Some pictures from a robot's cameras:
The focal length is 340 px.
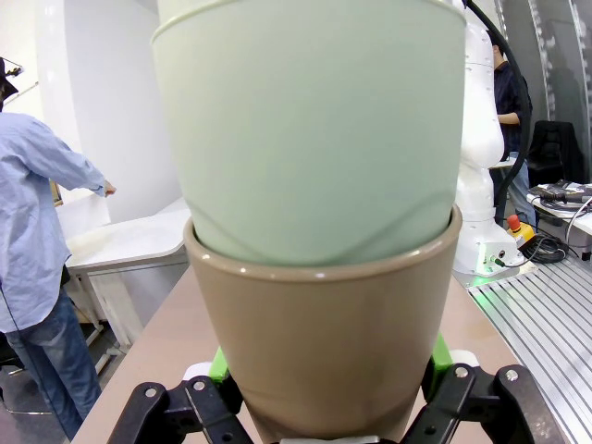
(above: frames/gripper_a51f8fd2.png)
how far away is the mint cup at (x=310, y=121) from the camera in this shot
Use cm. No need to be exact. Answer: 6 cm
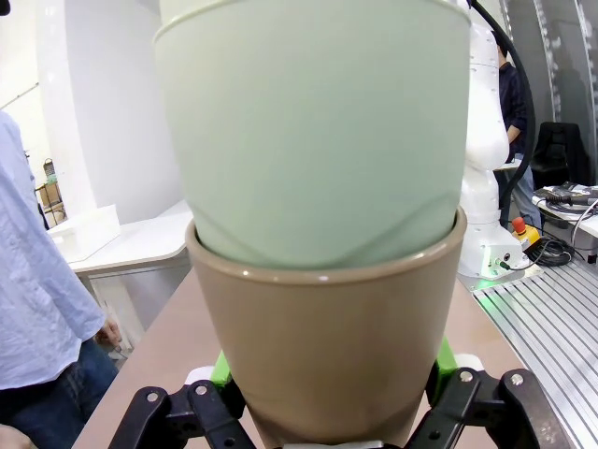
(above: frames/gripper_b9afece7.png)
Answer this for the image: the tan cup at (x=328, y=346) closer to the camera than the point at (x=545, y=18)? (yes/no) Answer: yes
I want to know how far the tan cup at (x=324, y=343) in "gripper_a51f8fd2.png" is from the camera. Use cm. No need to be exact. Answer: 7 cm
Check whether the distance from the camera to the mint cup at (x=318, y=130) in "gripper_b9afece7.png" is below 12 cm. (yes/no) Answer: yes
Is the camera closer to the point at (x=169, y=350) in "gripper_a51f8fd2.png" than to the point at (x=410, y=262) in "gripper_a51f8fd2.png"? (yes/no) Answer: no
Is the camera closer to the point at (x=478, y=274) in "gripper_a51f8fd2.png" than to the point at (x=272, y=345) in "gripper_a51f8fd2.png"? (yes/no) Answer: no
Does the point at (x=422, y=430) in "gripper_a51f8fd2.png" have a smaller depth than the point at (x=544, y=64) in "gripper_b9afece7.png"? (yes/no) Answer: yes
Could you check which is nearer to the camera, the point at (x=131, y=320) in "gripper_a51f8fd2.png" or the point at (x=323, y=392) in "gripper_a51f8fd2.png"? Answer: the point at (x=323, y=392) in "gripper_a51f8fd2.png"
